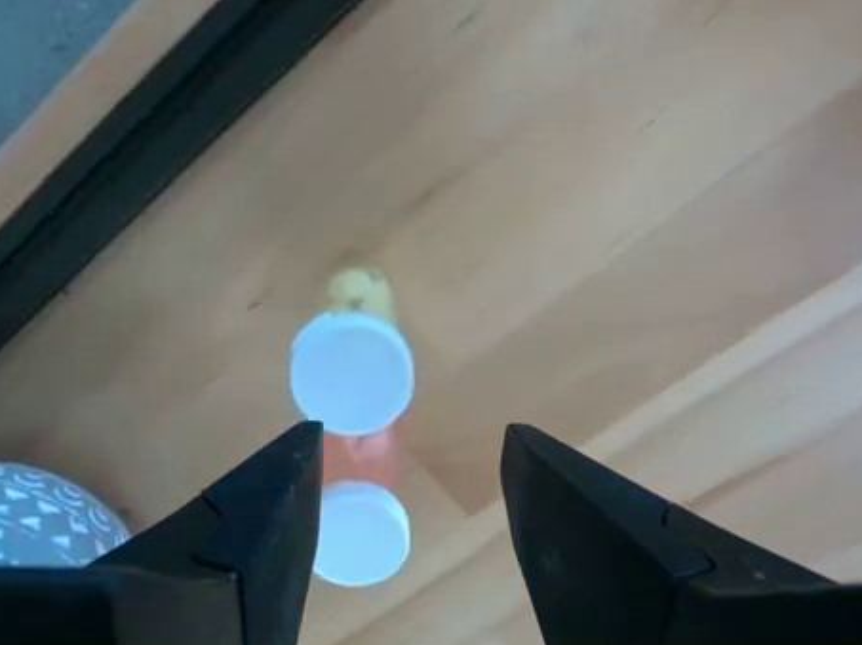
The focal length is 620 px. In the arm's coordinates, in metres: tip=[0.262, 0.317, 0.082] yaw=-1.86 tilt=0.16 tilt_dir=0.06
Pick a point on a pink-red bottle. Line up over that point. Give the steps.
Pink-red bottle: at (354, 516)
Spot straight below the gripper: (412, 421)
Error right in the picture ≈ -0.013 m
Error up in the picture ≈ -0.025 m
Picture right, in the arm's axes = (cos(yaw), sin(yaw)) = (cos(-1.86), sin(-1.86)) = (-0.285, -0.958)
Picture up, in the arm's axes = (-sin(yaw), cos(yaw)) = (0.958, -0.285)
Move = error right × picture right + error up × picture up = -0.013 × (-0.285, -0.958) + (-0.025) × (0.958, -0.285) = (-0.020, 0.020) m
Target = tip + move = (0.262, 0.317) + (-0.020, 0.020) = (0.242, 0.337) m
Distance to move = √((-0.020)² + 0.020²) = 0.028 m
Lined up before moving (within 0.02 m)? 0.028 ≥ 0.02, so no
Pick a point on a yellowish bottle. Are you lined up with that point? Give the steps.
Yellowish bottle: at (352, 364)
Spot straight below the gripper: (412, 421)
Error right in the picture ≈ -0.012 m
Error up in the picture ≈ 0.012 m
Picture right, in the arm's axes = (cos(yaw), sin(yaw)) = (cos(-1.86), sin(-1.86)) = (-0.285, -0.958)
Picture up, in the arm's axes = (-sin(yaw), cos(yaw)) = (0.958, -0.285)
Move = error right × picture right + error up × picture up = -0.012 × (-0.285, -0.958) + 0.012 × (0.958, -0.285) = (0.015, 0.008) m
Target = tip + move = (0.262, 0.317) + (0.015, 0.008) = (0.277, 0.325) m
Distance to move = √(0.015² + 0.008²) = 0.017 m
Lined up (within 0.02 m)? 0.017 < 0.02, so yes
